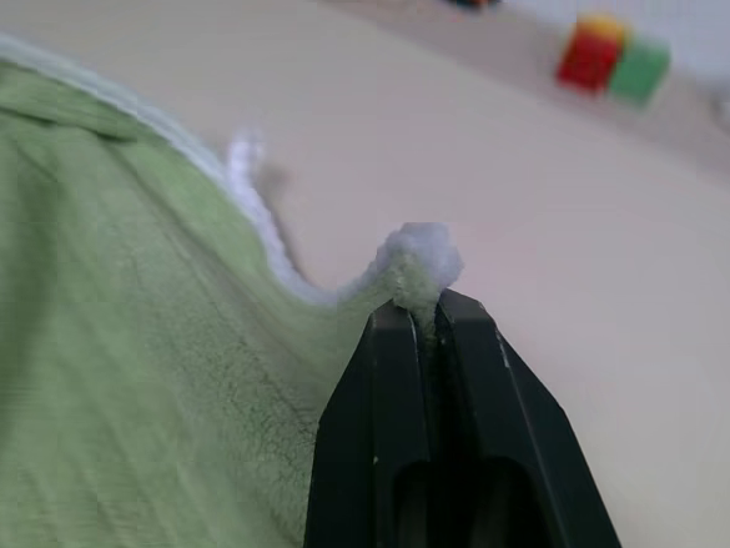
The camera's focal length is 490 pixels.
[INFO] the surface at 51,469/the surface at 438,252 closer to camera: surface at 438,252
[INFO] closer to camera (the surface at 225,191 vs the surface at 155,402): surface at 155,402
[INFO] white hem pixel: 418,260
